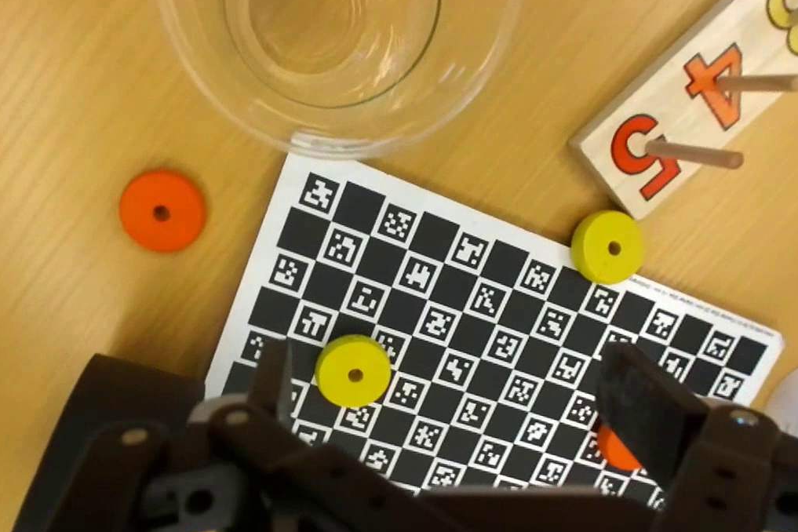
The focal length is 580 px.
When pixel columns are numbered from the left, which object has the smaller column index, the orange disc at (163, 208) or the yellow coin at (351, 366)?
Answer:
The orange disc
Picture a shutter sliding down over the image from the top. Which gets covered first: the orange disc or the yellow coin at (351, 366)?
Answer:
The orange disc
Would moving the orange disc leftward in the camera view bring it horizontally closer to the yellow coin at (351, 366)?
Answer:
No
If the photo were rotated 90 degrees clockwise, which would be further right: the orange disc or the yellow coin at (351, 366)?
Answer:
The orange disc
